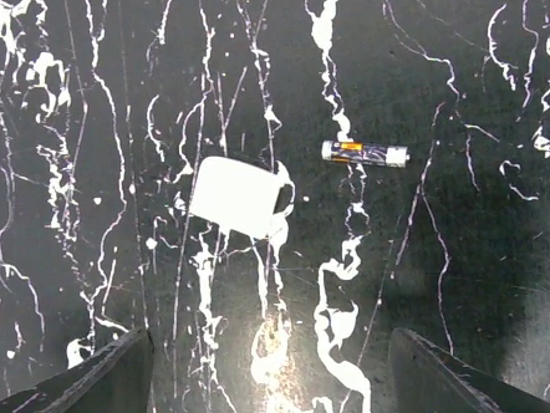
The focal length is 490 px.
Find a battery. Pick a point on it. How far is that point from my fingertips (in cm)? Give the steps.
Where the fingertips would meet: at (272, 345), depth ≈ 14.9 cm
Battery: at (377, 154), depth ≈ 24.0 cm
Forward = object depth − fingertip depth = 24.0 − 14.9 = 9.1 cm
Right of the fingertips ≈ 5.0 cm
Down from the fingertips ≈ -8.2 cm
Straight-line distance = √(forward² + right² + down²) = √(9.1² + 5.0² + (-8.2)²) = 13.2 cm
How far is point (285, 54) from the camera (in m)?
0.263
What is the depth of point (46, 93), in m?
0.320
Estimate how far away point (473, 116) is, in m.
0.231
